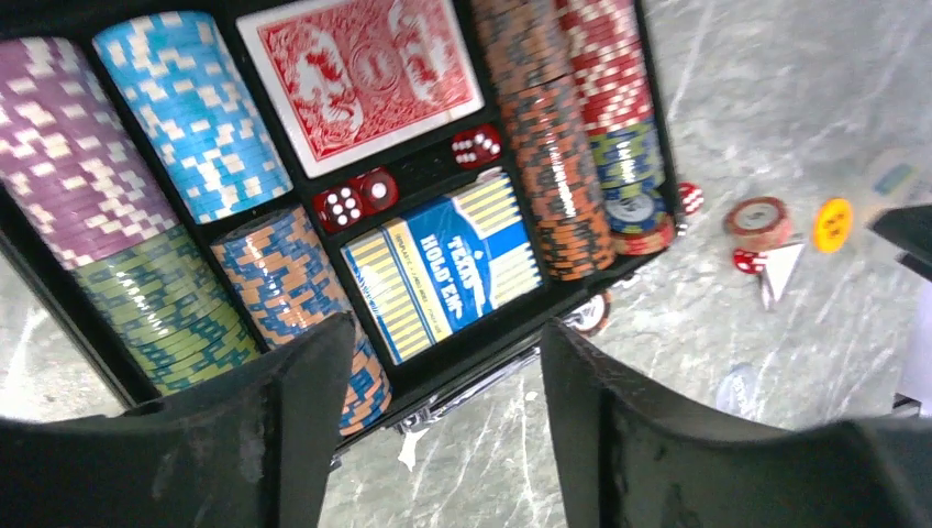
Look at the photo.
- Which is nearer in depth, the red die located at (477, 143) or the yellow disc located at (836, 213)?
- The red die
- The red die located at (477, 143) — how wide is it in reality? Measure in meters.
- 0.024 m
